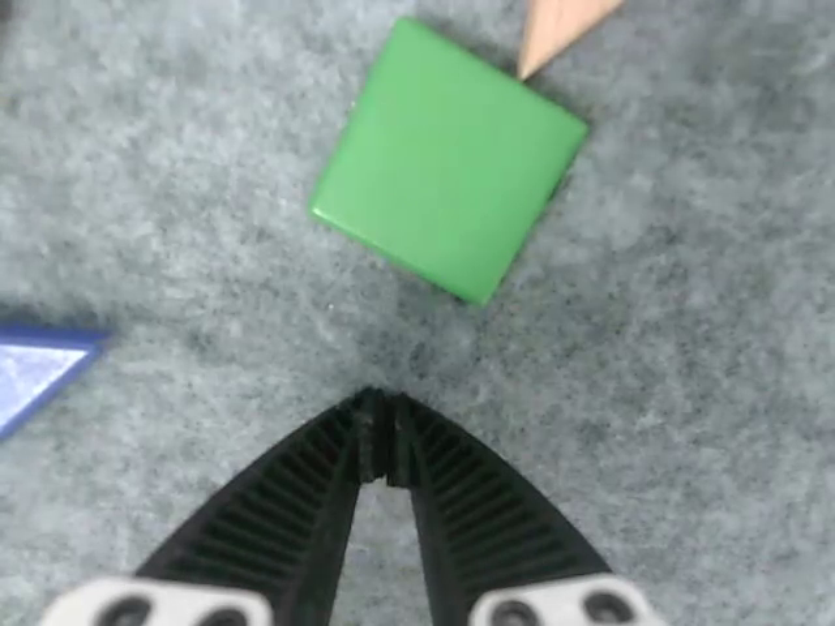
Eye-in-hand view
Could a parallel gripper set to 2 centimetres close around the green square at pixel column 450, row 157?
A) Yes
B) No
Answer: B
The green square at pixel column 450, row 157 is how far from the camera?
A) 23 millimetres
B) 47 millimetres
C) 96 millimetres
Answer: C
